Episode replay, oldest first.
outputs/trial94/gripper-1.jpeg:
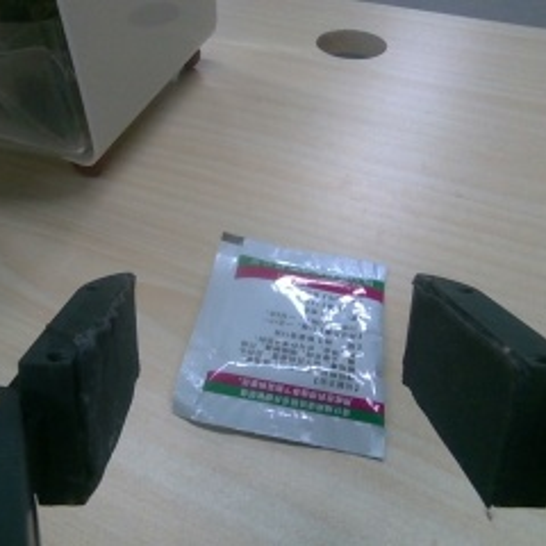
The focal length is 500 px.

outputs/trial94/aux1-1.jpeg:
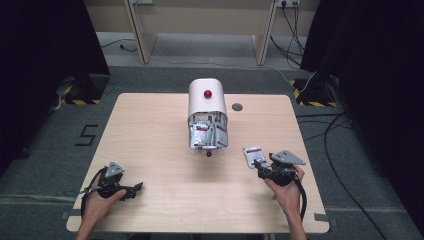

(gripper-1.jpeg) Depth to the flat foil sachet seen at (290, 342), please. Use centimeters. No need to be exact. 17
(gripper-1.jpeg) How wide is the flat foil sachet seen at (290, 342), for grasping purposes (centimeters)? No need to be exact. 7
